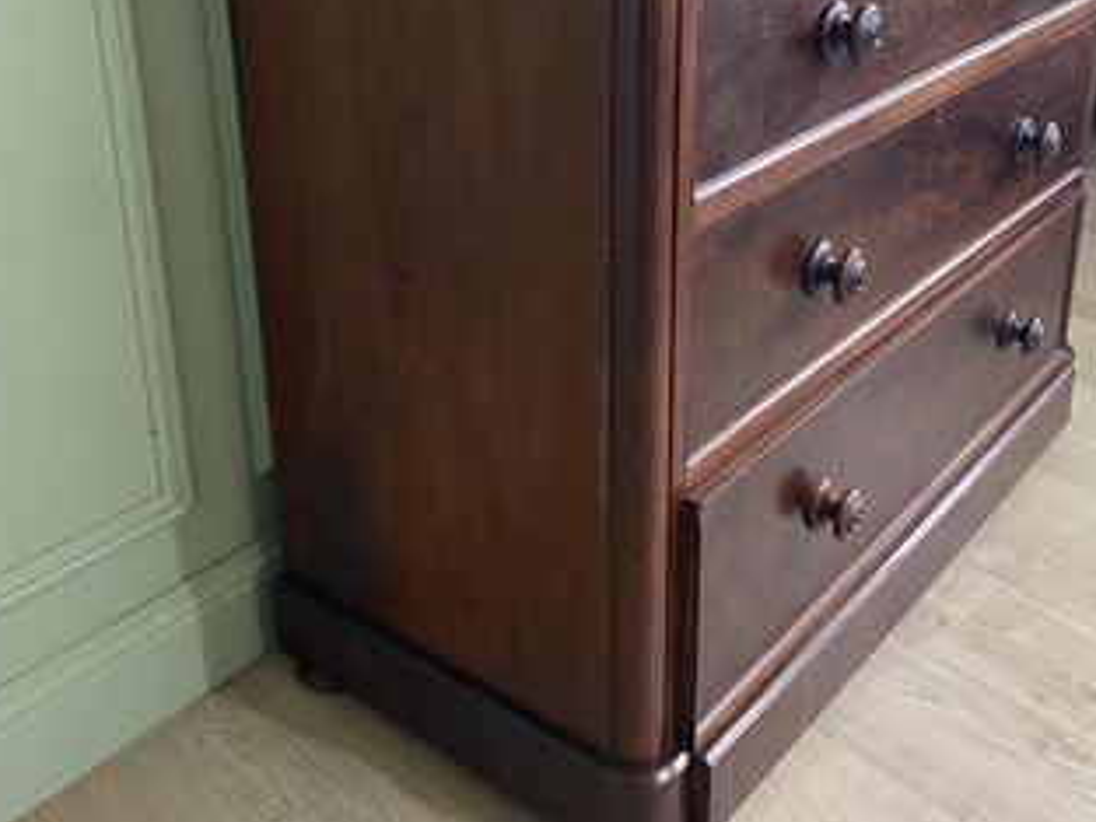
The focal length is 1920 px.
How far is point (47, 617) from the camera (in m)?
1.934
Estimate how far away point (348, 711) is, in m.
2.073
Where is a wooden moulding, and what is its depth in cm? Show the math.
Position in the image: (870, 617)
Edge pixels: (688, 820), (1073, 362)
Size in pixels = sqrt((1073 - 688)^2 + (820 - 362)^2) = 598 px
True size ≈ 63.8 cm
Depth = focal length * true size / size in pixels = 1920 * 63.8 / 598 = 204.8 cm
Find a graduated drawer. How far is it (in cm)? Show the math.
Position in the image: (870, 459)
Edge pixels: (695, 725), (1080, 201)
Size in pixels = sqrt((1080 - 695)^2 + (725 - 201)^2) = 650 px
True size ≈ 68.5 cm
Depth = focal length * true size / size in pixels = 1920 * 68.5 / 650 = 202.3 cm
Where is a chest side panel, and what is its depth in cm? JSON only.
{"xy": [439, 134], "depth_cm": 173.9}
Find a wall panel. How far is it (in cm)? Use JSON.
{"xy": [43, 183], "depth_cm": 183.3}
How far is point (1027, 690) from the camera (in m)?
2.115
